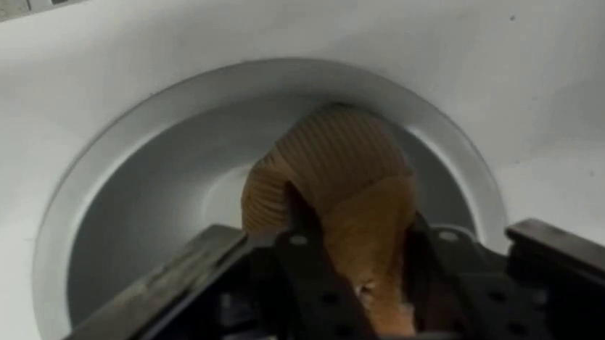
**Question:** Tell me the distance from the camera to the sink at (54, 249). Give it in inches. Format: JSON
**Answer:** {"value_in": 6.6}

**Question:** 20 inches — is pixel (524, 142) closer than that to the camera? Format: JSON
**Answer:** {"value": true}

**Question:** Quick check: how far is pixel (572, 43) from the sink at (54, 249) (inches)? Format: JSON
**Answer:** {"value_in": 6.8}

**Question:** From the camera, how far is pixel (585, 125) (inches)? Format: JSON
**Answer:** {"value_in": 6.9}

